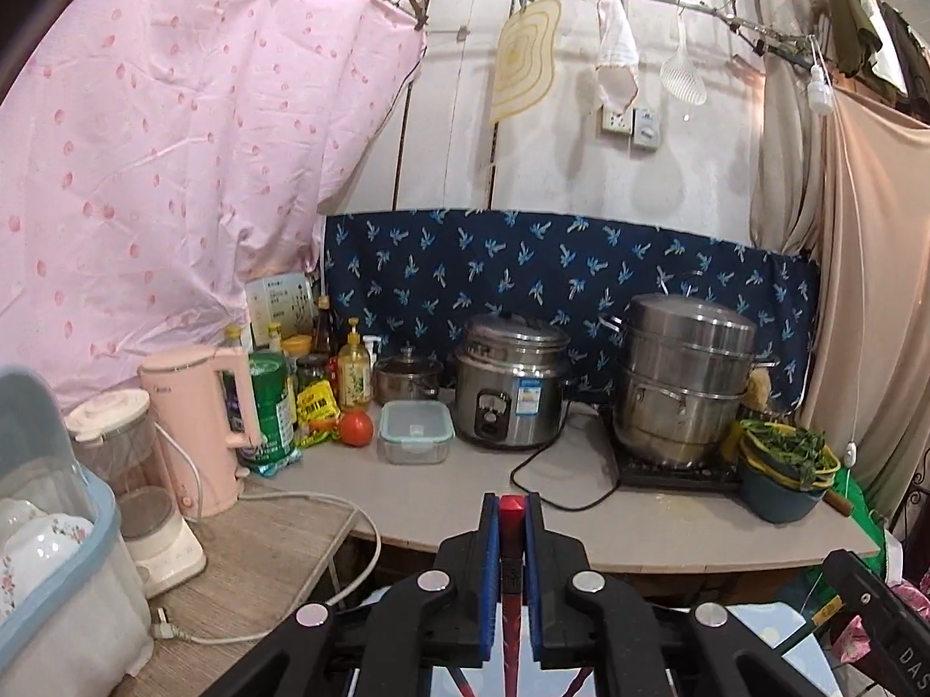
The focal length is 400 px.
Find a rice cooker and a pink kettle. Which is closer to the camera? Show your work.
Rice cooker: at (511, 387), depth: about 78.8 cm
Pink kettle: at (194, 421), depth: about 42.8 cm
Depths: 42.8 < 78.8
Closer: pink kettle
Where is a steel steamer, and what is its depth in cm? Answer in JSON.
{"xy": [685, 375], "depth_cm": 68.0}
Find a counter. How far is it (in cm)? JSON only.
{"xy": [640, 530], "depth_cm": 63.2}
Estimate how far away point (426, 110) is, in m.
0.935
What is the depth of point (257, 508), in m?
0.516
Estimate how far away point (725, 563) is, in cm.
55.1
